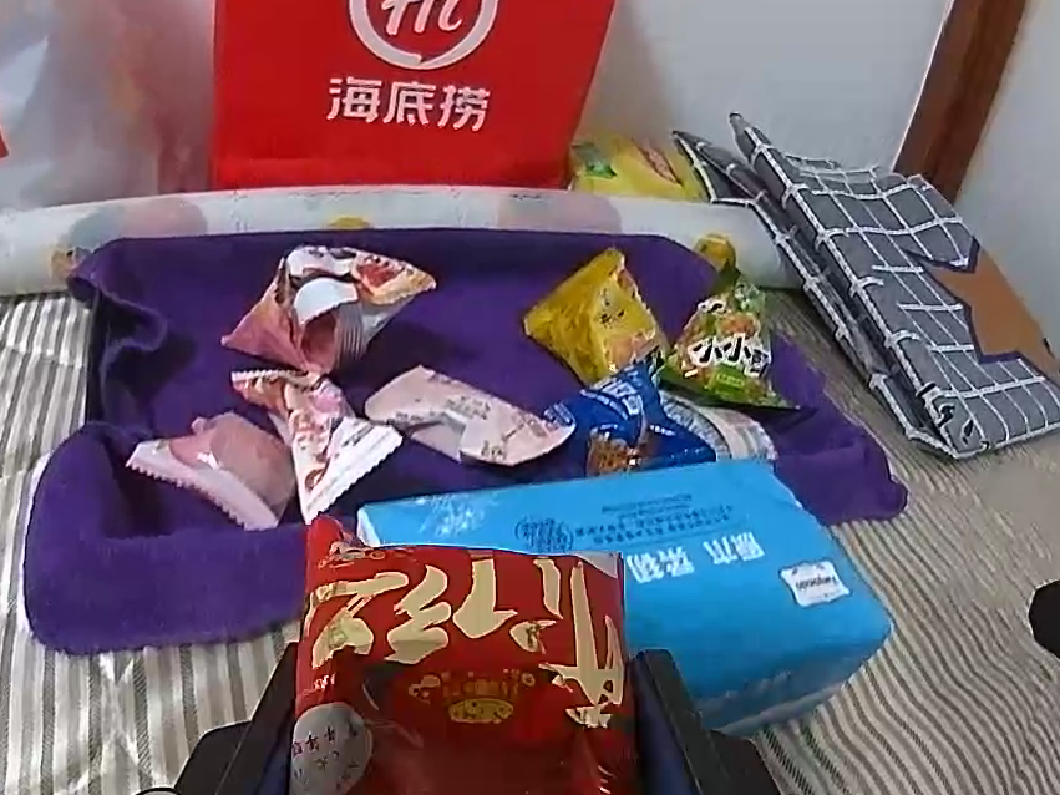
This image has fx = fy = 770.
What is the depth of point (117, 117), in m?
0.36
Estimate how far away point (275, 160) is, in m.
0.42
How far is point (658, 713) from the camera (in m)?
0.10
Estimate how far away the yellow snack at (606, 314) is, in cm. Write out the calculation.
True span: about 5.3 cm
Endpoints: (546, 347), (640, 296)
Span in pixels = sqrt((640 - 546)^2 + (347 - 296)^2) = 107 px
Depth = focal length * true span / span in pixels = 770 * 5.3 / 107 = 38.1 cm
